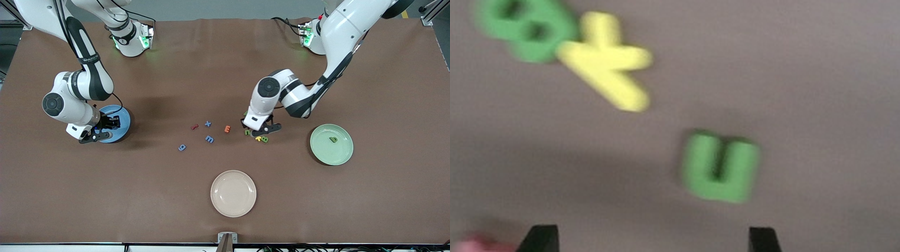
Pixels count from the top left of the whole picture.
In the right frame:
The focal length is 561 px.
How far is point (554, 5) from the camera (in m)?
0.19
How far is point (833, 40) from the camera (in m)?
0.20
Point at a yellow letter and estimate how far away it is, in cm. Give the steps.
Position in the image: (608, 61)
Opposite edges: (593, 87), (628, 45)
Size in the image = sqrt((628 - 593)^2 + (87 - 45)^2) = 55 px
True size: about 1.9 cm
Distance from the camera = focal length * true size / size in the image = 561 * 1.9 / 55 = 19.4 cm
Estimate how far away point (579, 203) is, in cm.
21.4
